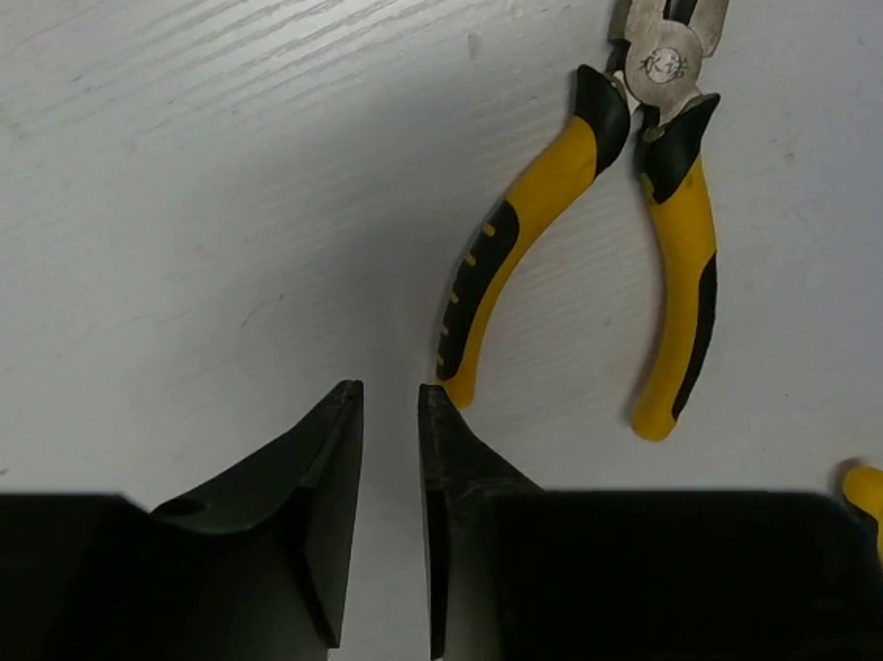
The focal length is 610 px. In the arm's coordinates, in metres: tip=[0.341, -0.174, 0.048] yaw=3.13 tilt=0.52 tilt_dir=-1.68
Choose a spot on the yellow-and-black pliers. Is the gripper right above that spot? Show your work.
Yellow-and-black pliers: at (663, 38)
Spot straight below the gripper: (387, 345)
Error right in the picture ≈ 0.064 m
Error up in the picture ≈ 0.082 m
Picture right, in the arm's axes = (cos(yaw), sin(yaw)) = (cos(3.13), sin(3.13)) = (-1.000, 0.012)
Picture up, in the arm's axes = (-sin(yaw), cos(yaw)) = (-0.012, -1.000)
Move = error right * picture right + error up * picture up = 0.064 * (-1.000, 0.012) + 0.082 * (-0.012, -1.000) = (-0.065, -0.081) m
Target = tip + move = (0.341, -0.174) + (-0.065, -0.081) = (0.276, -0.255) m
Length of the move = sqrt((-0.065)^2 + (-0.081)^2) = 0.104 m
Lined up (within 0.02 m)? 0.104 >= 0.02, so no
